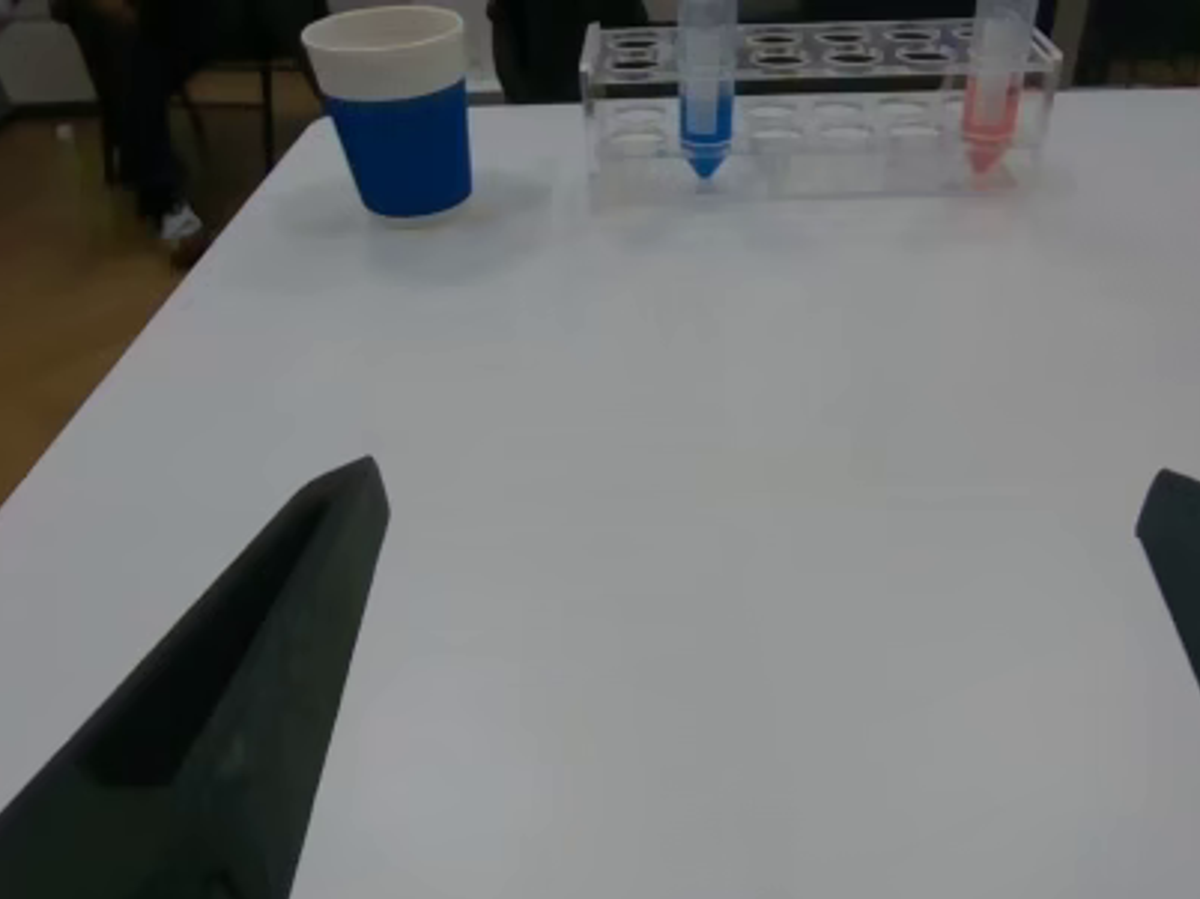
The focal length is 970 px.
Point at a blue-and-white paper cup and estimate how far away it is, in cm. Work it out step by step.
Location: (419, 174)
Edges: (332, 121), (462, 107)
Size in the image = sqrt((462 - 332)**2 + (121 - 107)**2) = 131 px
True size ~ 6.3 cm
Distance = focal length * true size / size in the image = 970 * 6.3 / 131 = 46.6 cm
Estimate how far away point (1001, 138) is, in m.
0.500
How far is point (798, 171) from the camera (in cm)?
51.5
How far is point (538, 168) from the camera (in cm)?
55.3
